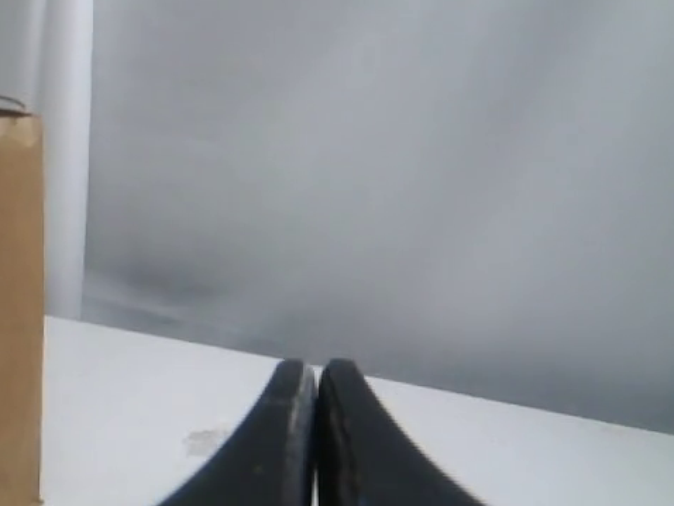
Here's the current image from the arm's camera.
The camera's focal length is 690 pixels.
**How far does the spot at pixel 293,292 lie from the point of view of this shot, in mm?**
Roughly 878 millimetres.

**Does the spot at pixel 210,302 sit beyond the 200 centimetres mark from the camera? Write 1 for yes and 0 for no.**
0

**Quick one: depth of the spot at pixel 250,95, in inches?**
The camera is 32.6 inches from the spot at pixel 250,95.

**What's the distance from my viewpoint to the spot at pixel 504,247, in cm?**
Looks like 79.4 centimetres.

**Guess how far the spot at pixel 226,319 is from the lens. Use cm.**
The camera is 91.6 centimetres from the spot at pixel 226,319.

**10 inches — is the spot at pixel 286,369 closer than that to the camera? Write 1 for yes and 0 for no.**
1

